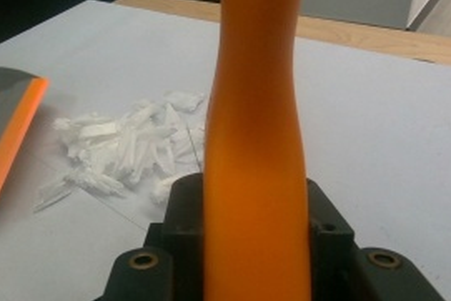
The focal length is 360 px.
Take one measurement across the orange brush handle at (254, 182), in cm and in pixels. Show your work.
Real size ≈ 2.3 cm
Edge pixels: (205, 182), (305, 182)
Apparent size = 305 - 205 = 100 px
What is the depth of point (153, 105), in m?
0.335
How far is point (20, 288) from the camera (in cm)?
23.8
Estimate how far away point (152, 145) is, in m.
0.297
